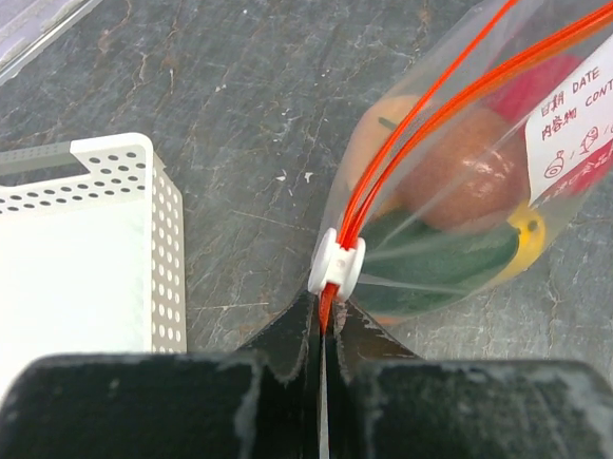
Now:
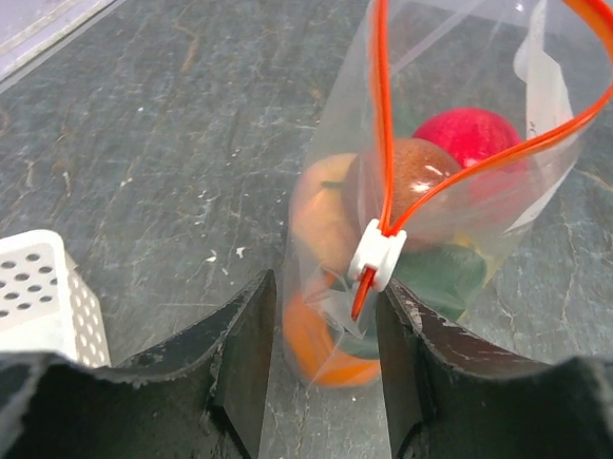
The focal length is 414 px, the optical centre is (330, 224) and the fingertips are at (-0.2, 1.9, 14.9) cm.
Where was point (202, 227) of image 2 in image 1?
[278, 145]
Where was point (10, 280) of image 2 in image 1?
[114, 169]
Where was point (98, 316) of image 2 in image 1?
[179, 210]
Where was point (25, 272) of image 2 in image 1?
[125, 165]
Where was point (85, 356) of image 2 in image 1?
[161, 246]
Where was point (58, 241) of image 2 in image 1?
[149, 144]
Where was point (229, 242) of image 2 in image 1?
[300, 165]
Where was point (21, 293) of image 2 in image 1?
[123, 180]
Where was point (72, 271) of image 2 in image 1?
[160, 171]
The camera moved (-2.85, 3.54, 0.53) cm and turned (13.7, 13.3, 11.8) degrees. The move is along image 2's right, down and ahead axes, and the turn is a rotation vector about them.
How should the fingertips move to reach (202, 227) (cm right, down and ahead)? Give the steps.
In image 1: (278, 145)
Lens distortion: small
Corrected for the turn = (278, 145) rotated by (-13.7, -13.3, -11.8) degrees = (172, 266)
Shift in y = 266 - 227 = 39 px
Pixels from centre = 266 - 224 = 42 px
Depth = (focal length * move down - pixels from centre * move ahead) / shift = (414 * 3.54 - 42 * 0.53) / 39 = (1465.56 - 22.26) / 39 = 1443.3 / 39 = 37.0 cm
Right of the camera = (x - centre x) * depth / focal length = (202 - 330) * 37.0 / 414 = -11.4 cm
Down from the camera = (y - centre y) * depth / focal length = (227 - 224) * 37.0 / 414 = 0.3 cm
Offset = (right, down, depth) - fingertips = (-11.4, 0.3, 37.0) - (-0.2, 1.9, 14.9) = (-11.2, -1.6, 22.1) cm
Is that point where the fingertips would close? no
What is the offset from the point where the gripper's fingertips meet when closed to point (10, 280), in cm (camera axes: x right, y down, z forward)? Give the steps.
In image 1: (114, 169)
Lens distortion: small
Corrected for the turn = (114, 169) rotated by (-13.7, -13.3, -11.8) degrees = (-28, 333)
Shift in y = 333 - 280 = 53 px
Pixels from centre = 333 - 224 = 109 px
Depth = (focal length * move down - pixels from centre * move ahead) / shift = (414 * 3.54 - 109 * 0.53) / 53 = (1465.56 - 57.77) / 53 = 1407.79 / 53 = 26.6 cm
Right of the camera ~ -20.9 cm
Down from the camera ~ 3.7 cm
Offset = (right, down, depth) - fingertips = (-20.9, 3.7, 26.6) - (-0.2, 1.9, 14.9) = (-20.7, 1.8, 11.7) cm
Is that point where the fingertips would close? no
